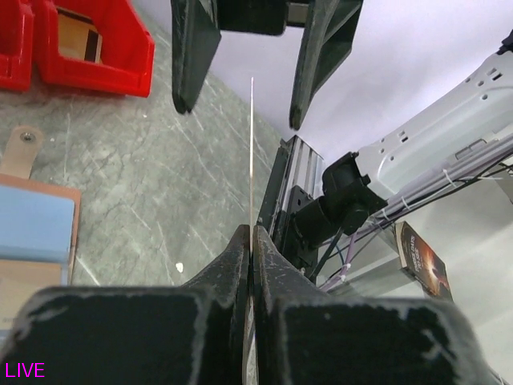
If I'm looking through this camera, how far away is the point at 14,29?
~27.9 cm.
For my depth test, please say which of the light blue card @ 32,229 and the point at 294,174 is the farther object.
The point at 294,174.
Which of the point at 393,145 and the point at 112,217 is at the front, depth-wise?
The point at 112,217.
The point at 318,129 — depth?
~71.7 cm.
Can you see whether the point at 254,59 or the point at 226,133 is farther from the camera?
The point at 254,59.
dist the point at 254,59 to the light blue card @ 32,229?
~52.5 cm.
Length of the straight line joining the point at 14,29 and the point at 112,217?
~18.8 cm.
